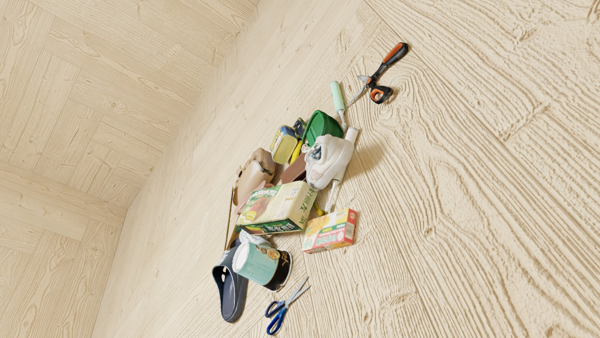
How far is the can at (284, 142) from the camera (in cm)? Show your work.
Opposite edges: (291, 127), (275, 162)
Real size across the line of sight ~ 12.0 cm
Apparent size = sqrt((291 - 275)**2 + (162 - 127)**2) = 38 px
Focal length ~ 430 px
Depth = focal length * real size / apparent size = 430 * 12.0 / 38 = 135.8 cm
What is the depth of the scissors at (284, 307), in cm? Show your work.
Opposite edges: (308, 276), (266, 333)
Real size across the line of sight ~ 16.3 cm
Apparent size = sqrt((308 - 266)**2 + (333 - 276)**2) = 71 px
Depth = focal length * real size / apparent size = 430 * 16.3 / 71 = 98.7 cm
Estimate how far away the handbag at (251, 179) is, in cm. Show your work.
Opposite edges: (272, 159), (232, 202)
Real size across the line of sight ~ 19.0 cm
Apparent size = sqrt((272 - 232)**2 + (202 - 159)**2) = 59 px
Depth = focal length * real size / apparent size = 430 * 19.0 / 59 = 138.5 cm
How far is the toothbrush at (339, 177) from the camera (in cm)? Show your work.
Opposite edges: (354, 127), (325, 212)
Real size across the line of sight ~ 21.8 cm
Apparent size = sqrt((354 - 325)**2 + (212 - 127)**2) = 90 px
Depth = focal length * real size / apparent size = 430 * 21.8 / 90 = 104.2 cm
